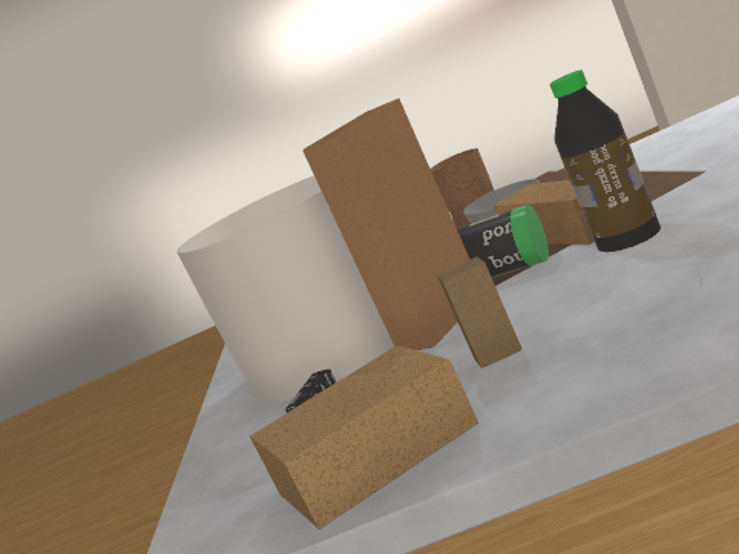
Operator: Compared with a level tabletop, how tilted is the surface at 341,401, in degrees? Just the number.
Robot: 0
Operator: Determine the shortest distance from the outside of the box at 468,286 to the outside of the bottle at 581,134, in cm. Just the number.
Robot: 16.2
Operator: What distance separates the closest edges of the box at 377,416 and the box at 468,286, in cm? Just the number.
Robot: 5.3
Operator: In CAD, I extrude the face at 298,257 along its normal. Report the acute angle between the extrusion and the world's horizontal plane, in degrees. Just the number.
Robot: 0
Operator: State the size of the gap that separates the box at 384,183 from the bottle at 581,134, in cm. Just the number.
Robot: 11.2
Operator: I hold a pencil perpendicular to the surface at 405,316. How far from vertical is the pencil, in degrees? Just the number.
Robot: 90
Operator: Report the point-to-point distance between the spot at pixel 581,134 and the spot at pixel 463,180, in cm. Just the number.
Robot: 29.7
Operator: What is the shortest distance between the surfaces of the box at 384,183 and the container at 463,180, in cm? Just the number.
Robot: 22.4
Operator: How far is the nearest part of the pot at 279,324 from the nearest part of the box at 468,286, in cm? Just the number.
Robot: 11.7
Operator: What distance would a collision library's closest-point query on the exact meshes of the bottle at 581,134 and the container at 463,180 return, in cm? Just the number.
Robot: 24.0
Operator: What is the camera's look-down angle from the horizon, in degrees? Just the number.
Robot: 14
